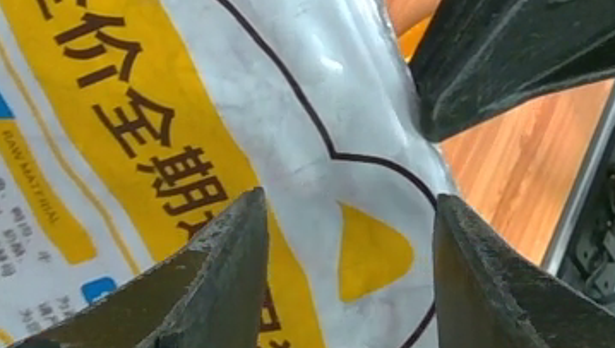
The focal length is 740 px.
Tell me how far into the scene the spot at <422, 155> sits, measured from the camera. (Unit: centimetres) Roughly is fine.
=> Approximately 15 centimetres
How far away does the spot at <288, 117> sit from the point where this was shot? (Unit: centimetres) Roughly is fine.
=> Approximately 16 centimetres
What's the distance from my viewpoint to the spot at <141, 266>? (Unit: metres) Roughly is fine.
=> Approximately 0.18 metres
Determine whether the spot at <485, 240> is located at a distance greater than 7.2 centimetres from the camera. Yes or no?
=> Yes
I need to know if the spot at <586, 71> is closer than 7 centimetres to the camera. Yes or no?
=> No
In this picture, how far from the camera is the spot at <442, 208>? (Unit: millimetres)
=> Approximately 133 millimetres
